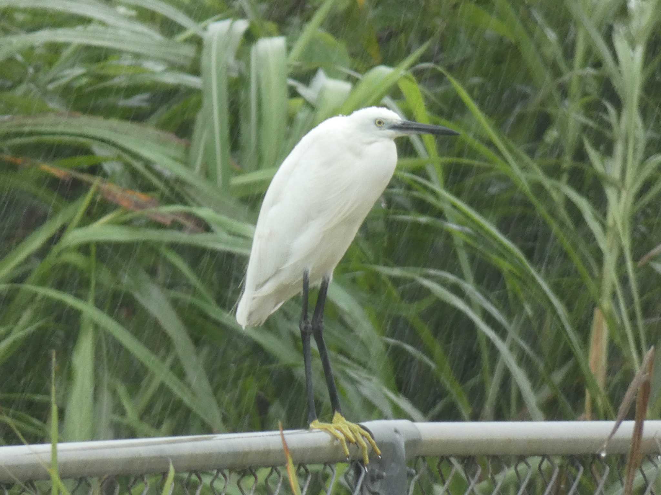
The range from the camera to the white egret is 5.1 feet.
